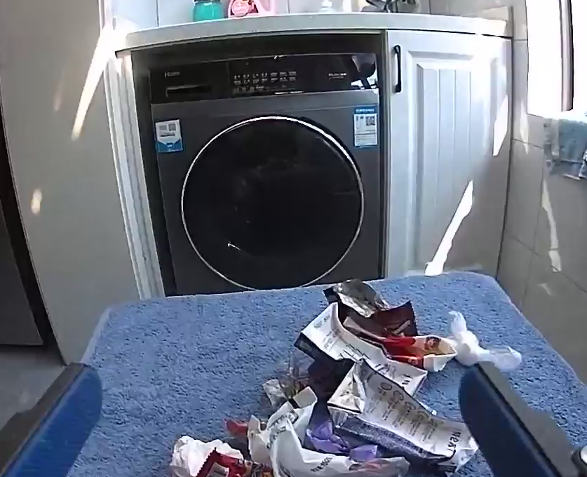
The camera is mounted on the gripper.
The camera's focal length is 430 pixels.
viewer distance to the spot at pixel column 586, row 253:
88.7 centimeters
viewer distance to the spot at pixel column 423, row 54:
106.6 centimeters
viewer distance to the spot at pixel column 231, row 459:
28.0 centimeters
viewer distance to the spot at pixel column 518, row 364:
42.3 centimeters
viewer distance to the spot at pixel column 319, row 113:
106.4 centimeters
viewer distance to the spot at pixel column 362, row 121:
108.9 centimeters
